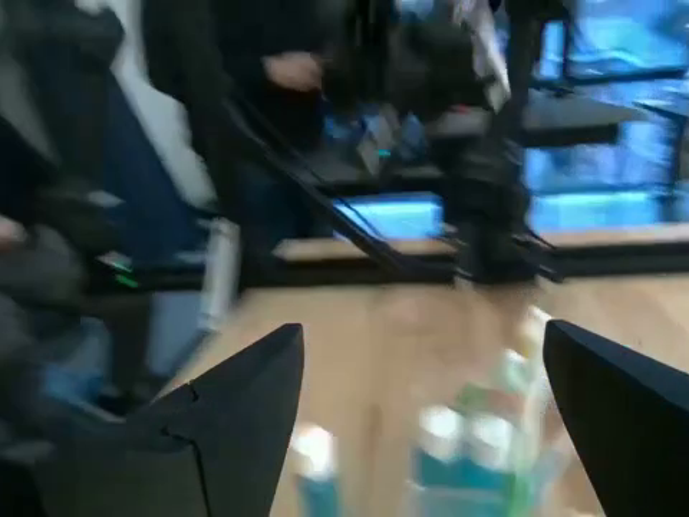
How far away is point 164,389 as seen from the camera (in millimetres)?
498

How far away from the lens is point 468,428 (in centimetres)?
26.3

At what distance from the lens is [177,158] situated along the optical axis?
3.153 meters

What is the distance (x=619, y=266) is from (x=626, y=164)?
2.871 meters

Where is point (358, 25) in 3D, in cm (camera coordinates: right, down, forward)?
(1.0, -16.8, 33.3)

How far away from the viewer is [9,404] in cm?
128.5

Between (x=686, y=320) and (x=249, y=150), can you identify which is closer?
(x=686, y=320)

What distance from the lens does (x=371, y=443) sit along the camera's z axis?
0.386 meters

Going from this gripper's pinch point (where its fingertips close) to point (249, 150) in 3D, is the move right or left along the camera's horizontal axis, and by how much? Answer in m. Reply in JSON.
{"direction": "left", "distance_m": 0.141}

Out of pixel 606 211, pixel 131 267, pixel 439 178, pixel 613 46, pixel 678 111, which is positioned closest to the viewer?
pixel 131 267

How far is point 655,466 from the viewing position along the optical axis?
0.066m

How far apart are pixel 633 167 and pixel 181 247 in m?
3.064

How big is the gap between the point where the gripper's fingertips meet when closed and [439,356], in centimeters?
39.0

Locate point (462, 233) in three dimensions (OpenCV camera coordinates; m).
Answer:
(0.183, -0.039, 0.701)

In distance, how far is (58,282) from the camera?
4.791ft

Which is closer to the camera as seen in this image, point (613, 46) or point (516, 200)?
point (516, 200)

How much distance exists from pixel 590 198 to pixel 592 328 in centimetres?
297.7

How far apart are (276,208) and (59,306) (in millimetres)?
1071

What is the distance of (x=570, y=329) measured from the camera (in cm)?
9.4

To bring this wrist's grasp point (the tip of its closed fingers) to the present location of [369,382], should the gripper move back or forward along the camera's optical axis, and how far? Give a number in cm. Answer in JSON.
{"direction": "forward", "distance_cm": 35.1}

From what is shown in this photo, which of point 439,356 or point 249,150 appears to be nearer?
point 439,356

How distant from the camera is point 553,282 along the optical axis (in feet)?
1.913

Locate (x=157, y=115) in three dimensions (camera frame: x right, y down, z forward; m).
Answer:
(-1.150, -0.884, 2.977)

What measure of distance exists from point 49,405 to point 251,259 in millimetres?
1032

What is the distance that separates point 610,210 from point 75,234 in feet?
9.735

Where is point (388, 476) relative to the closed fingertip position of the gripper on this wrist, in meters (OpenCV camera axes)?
(0.013, 0.148, 0.245)

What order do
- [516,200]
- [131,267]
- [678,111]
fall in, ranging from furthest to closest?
[678,111] > [131,267] > [516,200]
